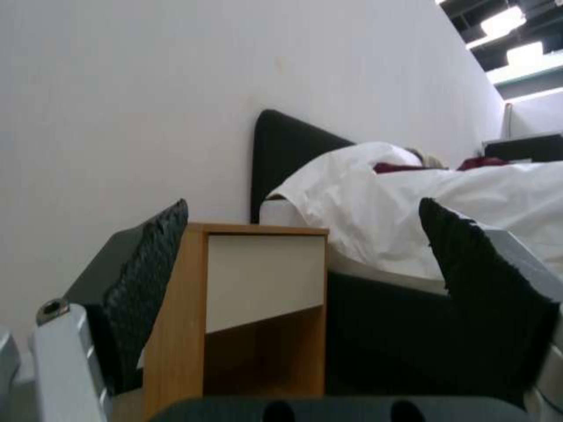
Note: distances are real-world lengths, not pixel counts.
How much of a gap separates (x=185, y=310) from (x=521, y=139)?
329.8cm

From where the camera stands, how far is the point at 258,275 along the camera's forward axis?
609 millimetres

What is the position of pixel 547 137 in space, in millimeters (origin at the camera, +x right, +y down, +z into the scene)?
(2370, -499, 2573)

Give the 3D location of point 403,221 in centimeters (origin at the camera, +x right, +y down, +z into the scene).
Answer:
(29.2, 1.7, 69.5)

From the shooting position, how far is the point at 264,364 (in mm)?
903

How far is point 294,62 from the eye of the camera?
4.381ft

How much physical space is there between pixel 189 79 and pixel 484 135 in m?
3.356

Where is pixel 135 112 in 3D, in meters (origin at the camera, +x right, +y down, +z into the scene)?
(-0.467, -0.235, 0.907)

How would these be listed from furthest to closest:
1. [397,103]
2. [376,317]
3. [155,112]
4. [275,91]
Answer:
[397,103]
[275,91]
[155,112]
[376,317]

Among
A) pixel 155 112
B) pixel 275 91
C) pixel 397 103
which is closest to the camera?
pixel 155 112

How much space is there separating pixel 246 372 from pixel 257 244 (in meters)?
0.424

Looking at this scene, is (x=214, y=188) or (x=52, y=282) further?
(x=214, y=188)

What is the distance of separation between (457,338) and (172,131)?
93.6 centimetres

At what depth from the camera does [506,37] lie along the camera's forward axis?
4.572 meters

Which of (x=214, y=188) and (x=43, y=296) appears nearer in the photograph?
(x=43, y=296)

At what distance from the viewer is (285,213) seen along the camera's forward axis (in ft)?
2.963

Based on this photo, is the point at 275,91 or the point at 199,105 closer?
the point at 199,105

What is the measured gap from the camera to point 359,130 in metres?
1.669

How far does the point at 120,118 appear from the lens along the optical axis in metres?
0.881

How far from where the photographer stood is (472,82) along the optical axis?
2850mm

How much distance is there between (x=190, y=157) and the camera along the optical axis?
1.035 metres

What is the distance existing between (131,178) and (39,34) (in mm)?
346

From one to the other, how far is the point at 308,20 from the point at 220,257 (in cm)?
115.6
